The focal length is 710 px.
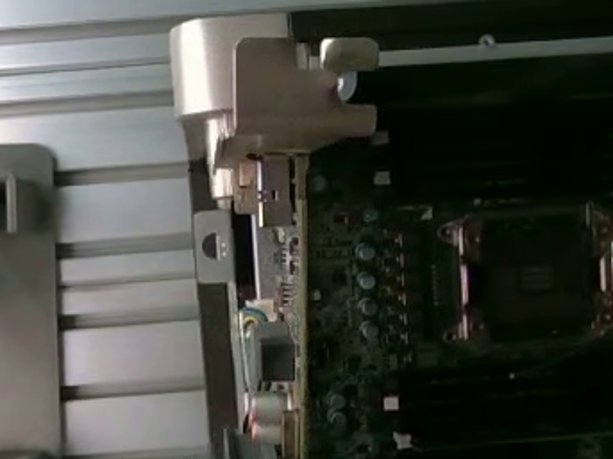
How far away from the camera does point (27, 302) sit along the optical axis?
37.1cm

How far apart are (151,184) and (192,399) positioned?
12.2 cm

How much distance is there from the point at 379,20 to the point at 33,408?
0.29m

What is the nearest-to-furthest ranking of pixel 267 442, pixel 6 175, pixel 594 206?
pixel 267 442 < pixel 6 175 < pixel 594 206

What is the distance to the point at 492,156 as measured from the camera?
1.271ft

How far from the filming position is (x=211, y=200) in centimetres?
36.7

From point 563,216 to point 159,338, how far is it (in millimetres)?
228

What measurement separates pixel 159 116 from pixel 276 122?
26.8 cm

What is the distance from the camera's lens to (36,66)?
38.0 centimetres

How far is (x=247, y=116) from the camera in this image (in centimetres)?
13.3

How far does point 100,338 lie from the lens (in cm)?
38.0

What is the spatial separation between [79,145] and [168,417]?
15.9 centimetres

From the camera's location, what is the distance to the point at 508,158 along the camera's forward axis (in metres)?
0.39

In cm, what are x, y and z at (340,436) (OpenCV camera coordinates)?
(1.8, 11.2, 37.7)

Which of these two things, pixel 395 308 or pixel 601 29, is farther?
pixel 601 29

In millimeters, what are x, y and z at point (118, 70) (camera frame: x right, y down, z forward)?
(-104, -87, 385)

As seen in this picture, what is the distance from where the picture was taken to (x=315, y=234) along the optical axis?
378mm

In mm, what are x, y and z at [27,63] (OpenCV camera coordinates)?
(-153, -92, 379)

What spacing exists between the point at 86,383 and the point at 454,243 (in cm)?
21.5

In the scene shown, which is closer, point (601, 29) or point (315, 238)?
point (315, 238)

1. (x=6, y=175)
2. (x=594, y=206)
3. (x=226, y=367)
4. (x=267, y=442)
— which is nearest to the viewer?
(x=267, y=442)

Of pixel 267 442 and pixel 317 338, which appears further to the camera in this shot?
pixel 317 338

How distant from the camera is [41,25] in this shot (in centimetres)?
38.1
